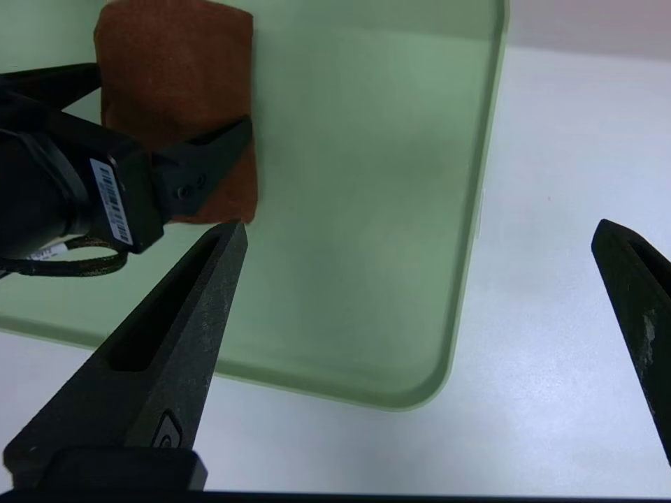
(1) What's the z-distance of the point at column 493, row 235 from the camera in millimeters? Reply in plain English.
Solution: About 268 mm from the camera.
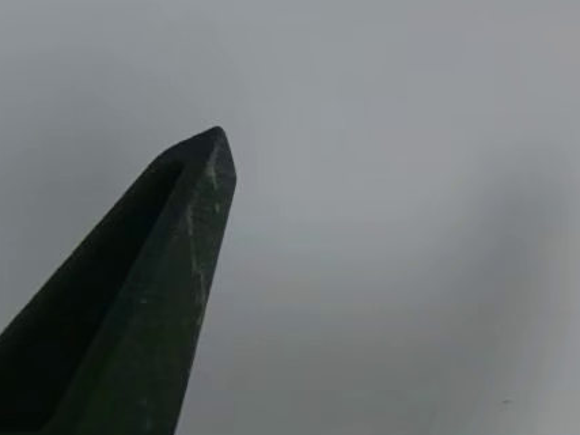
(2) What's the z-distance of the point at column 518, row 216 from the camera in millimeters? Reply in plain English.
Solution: About 219 mm from the camera.
